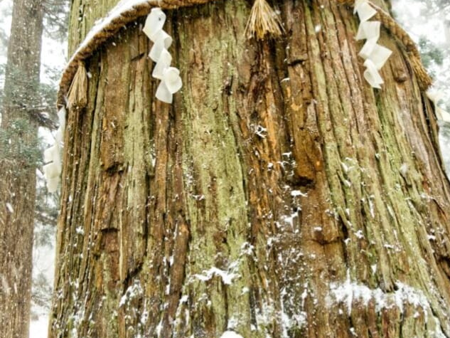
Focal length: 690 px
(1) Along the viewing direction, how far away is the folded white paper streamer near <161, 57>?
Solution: 313.8 cm
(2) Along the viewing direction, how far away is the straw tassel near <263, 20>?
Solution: 313.8 cm
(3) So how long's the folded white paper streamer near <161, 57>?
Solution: 44.5 cm
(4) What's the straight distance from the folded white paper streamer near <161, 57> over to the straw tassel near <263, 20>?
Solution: 49.2 cm
